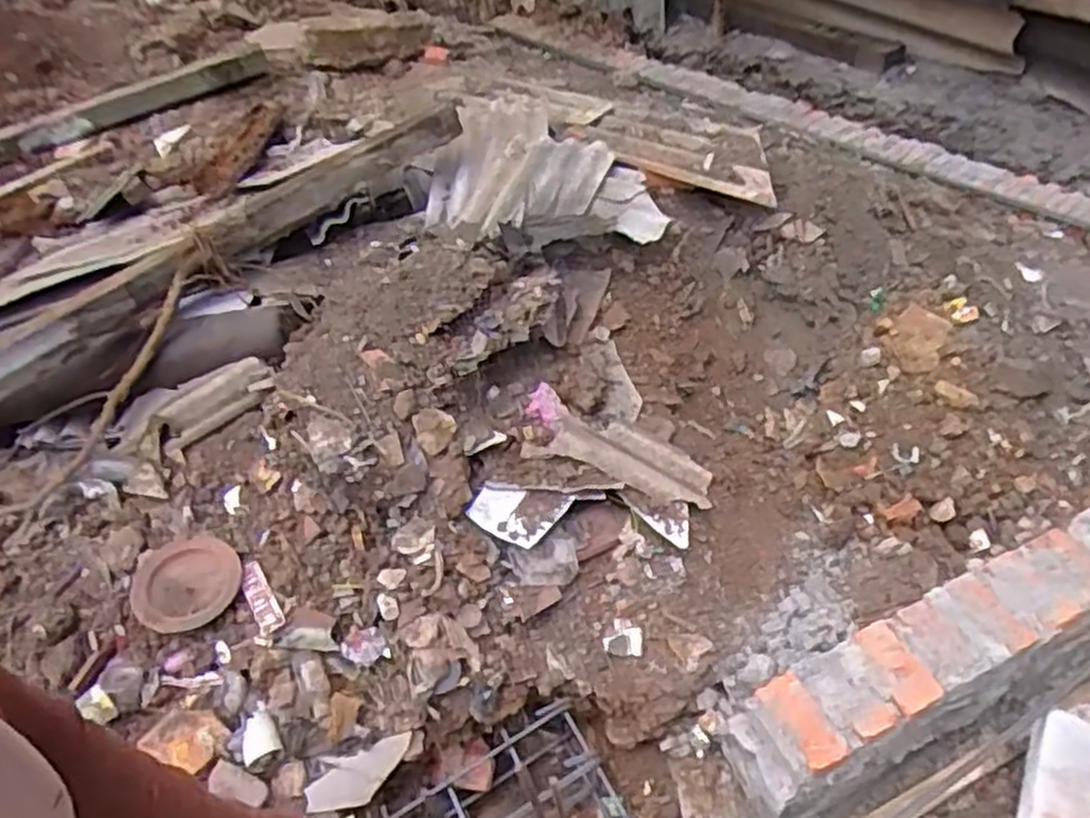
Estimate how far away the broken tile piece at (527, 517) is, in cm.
157.5
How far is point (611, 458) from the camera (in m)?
1.589
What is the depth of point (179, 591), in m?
1.531
